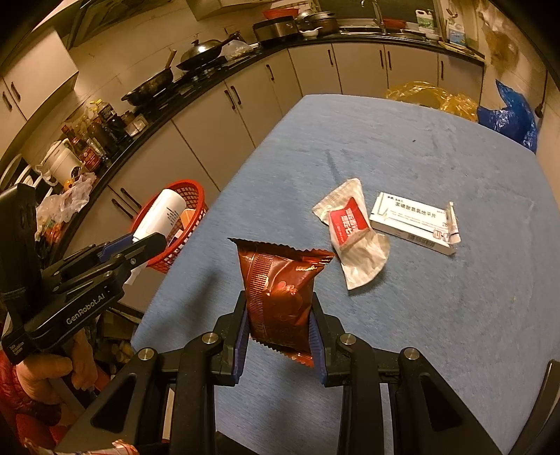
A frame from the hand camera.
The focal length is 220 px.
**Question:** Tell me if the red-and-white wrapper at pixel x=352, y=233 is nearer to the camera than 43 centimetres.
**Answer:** yes

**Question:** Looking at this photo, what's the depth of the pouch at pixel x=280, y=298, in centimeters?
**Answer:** about 9.0 centimetres

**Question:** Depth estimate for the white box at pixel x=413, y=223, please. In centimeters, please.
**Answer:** about 21.9 centimetres

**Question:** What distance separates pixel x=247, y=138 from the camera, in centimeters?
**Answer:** about 120.1 centimetres

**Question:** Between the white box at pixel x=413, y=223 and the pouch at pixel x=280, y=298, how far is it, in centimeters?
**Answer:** about 21.3 centimetres

